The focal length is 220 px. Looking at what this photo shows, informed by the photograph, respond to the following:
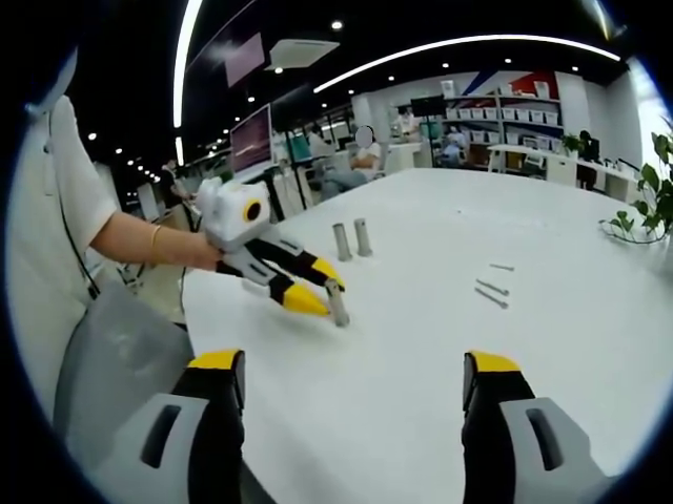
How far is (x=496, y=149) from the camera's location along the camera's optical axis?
7.101 ft

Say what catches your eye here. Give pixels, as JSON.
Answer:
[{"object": "thin bracelet", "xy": [154, 235]}]

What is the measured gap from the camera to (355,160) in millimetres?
2521

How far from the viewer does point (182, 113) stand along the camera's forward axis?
2899mm

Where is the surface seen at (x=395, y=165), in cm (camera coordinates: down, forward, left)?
(-147.6, 333.8, -78.1)

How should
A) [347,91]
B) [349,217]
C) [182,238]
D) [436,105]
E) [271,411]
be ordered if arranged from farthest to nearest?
[347,91] → [436,105] → [349,217] → [182,238] → [271,411]

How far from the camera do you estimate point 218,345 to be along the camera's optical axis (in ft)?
0.831

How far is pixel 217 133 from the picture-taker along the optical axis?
4.184 m

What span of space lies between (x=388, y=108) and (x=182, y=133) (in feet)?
17.179

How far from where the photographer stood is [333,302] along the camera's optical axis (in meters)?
0.240

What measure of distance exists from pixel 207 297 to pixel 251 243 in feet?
0.720

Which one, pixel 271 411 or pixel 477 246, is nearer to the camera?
pixel 271 411

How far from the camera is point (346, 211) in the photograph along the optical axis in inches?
25.36

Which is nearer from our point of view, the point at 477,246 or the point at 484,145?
the point at 477,246

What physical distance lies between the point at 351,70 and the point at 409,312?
5.423 metres

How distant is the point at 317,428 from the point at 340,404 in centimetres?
3.2

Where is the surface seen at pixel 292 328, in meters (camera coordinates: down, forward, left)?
(0.091, 0.267, 0.069)

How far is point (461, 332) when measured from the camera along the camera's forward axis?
0.677 feet
